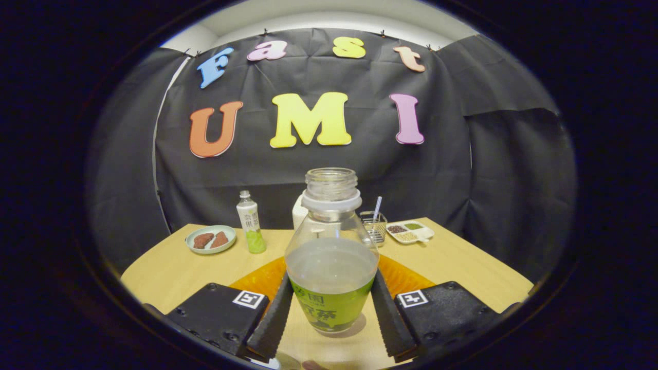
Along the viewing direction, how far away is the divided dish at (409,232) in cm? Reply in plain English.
Approximately 53.5 cm.
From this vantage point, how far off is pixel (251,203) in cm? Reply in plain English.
Estimated at 41.5 cm.
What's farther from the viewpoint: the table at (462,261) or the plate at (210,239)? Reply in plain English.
That's the plate.
